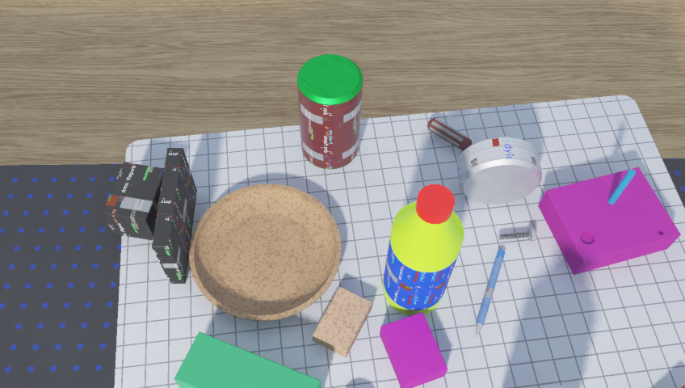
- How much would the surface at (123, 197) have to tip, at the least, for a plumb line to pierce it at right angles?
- ~0 deg
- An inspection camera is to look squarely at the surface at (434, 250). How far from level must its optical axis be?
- ~28 deg
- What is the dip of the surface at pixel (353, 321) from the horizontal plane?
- ~0 deg
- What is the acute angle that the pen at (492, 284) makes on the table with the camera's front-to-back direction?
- ~20 deg
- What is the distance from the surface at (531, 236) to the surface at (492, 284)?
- ~7 cm
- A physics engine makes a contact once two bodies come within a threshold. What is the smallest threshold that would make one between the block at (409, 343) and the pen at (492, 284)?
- ~4 cm
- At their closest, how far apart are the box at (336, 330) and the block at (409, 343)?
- ~2 cm
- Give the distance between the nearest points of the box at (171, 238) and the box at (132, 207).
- ~1 cm
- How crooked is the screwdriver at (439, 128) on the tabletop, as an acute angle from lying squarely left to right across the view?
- ~38 deg
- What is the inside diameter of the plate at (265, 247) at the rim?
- ~14 cm
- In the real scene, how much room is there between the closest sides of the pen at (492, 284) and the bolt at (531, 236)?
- ~1 cm
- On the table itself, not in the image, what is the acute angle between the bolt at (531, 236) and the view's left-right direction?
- ~6 deg
